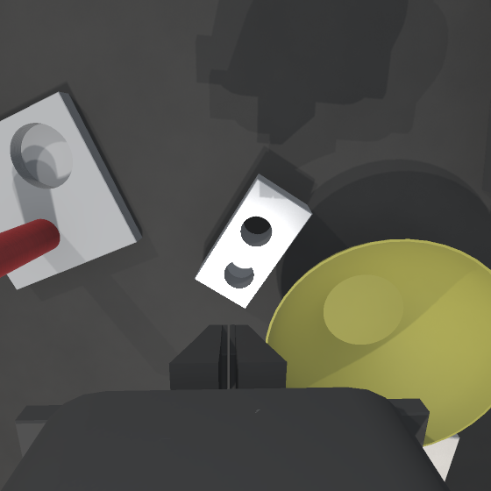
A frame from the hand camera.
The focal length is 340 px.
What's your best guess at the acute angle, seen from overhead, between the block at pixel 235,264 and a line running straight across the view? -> 58 deg
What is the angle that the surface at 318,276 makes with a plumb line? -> 39 deg
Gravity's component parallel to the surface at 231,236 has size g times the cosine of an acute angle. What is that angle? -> 90 deg
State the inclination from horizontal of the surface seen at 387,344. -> 44 deg
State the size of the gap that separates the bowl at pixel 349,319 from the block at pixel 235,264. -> 0.8 inches
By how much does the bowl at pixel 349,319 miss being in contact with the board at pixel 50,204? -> 4.4 inches
